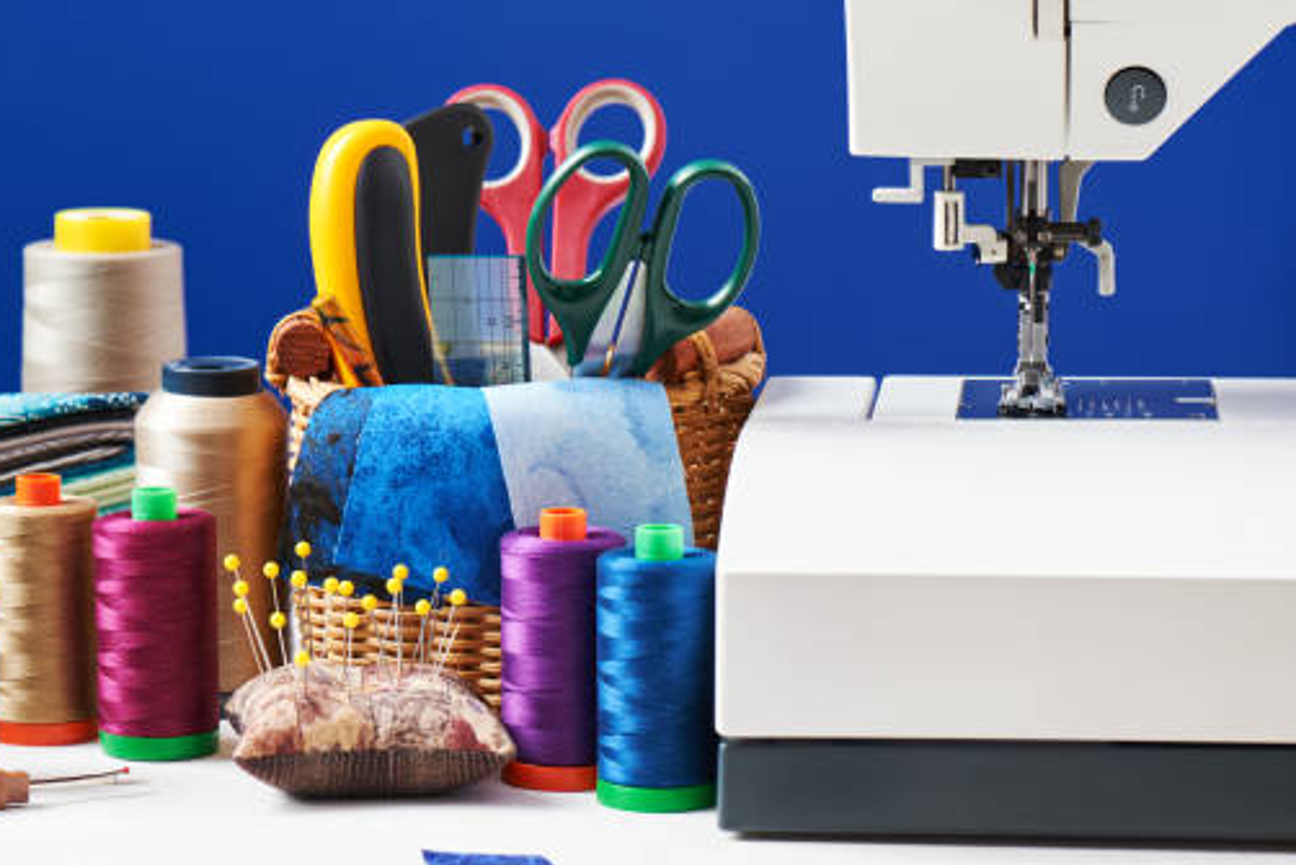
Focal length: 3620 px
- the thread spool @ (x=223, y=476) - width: 0.06 meters
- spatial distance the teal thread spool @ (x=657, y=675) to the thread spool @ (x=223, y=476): 0.22 meters
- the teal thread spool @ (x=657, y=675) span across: 0.04 meters
